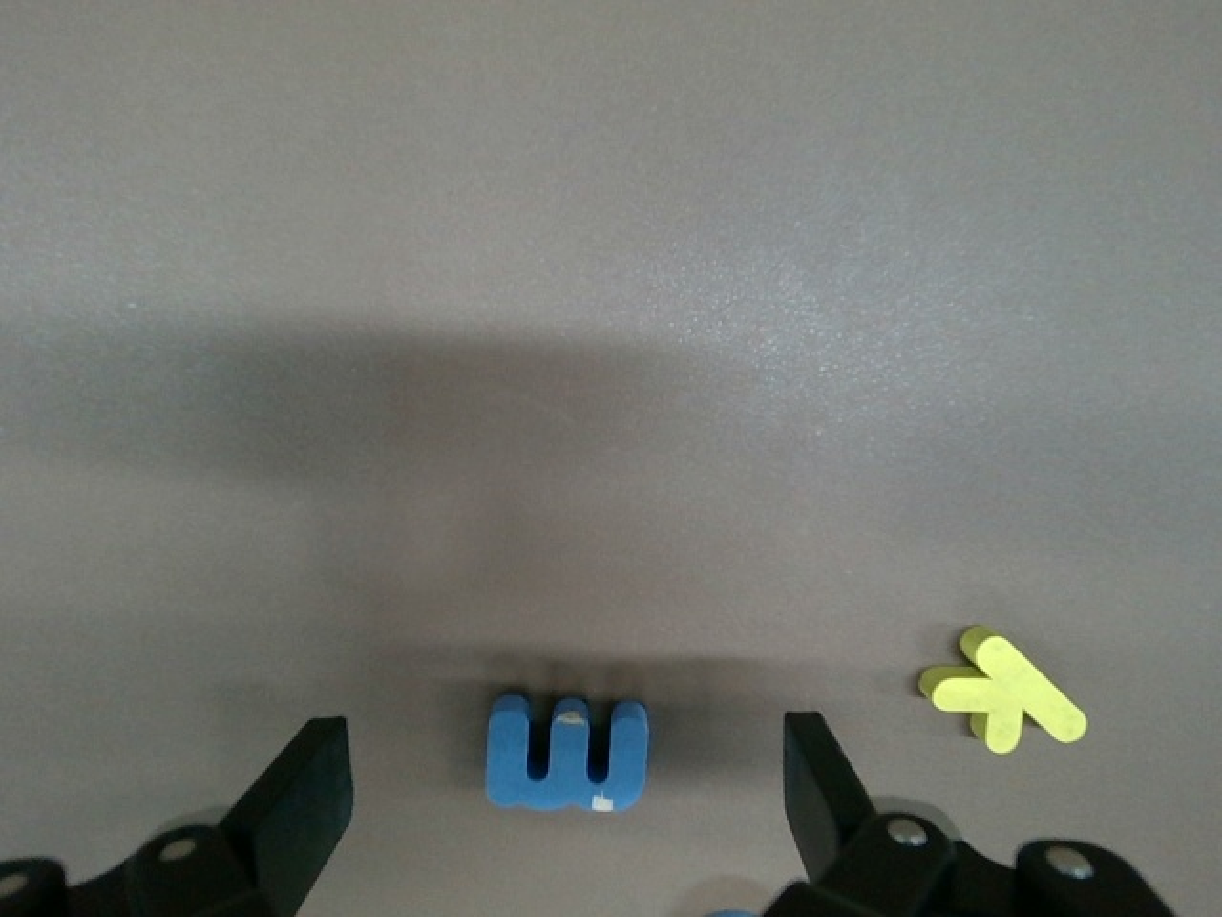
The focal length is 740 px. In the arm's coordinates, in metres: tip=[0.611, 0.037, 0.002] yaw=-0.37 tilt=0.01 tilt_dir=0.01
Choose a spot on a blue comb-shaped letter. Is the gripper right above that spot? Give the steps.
Blue comb-shaped letter: at (569, 782)
Where the gripper would land: (566, 726)
Offset right in the picture ≈ 0.000 m
Offset up in the picture ≈ -0.013 m
Picture right, in the arm's axes = (cos(yaw), sin(yaw)) = (cos(-0.37), sin(-0.37)) = (0.932, -0.362)
Picture up, in the arm's axes = (-sin(yaw), cos(yaw)) = (0.362, 0.932)
Move = offset right × picture right + offset up × picture up = 0.000 × (0.932, -0.362) + (-0.013) × (0.362, 0.932) = (-0.005, -0.012) m
Target = tip + move = (0.611, 0.037) + (-0.005, -0.012) = (0.606, 0.025) m
Distance to move = √((-0.005)² + (-0.012)²) = 0.013 m
Lined up (within 0.02 m)? 0.013 < 0.02, so yes
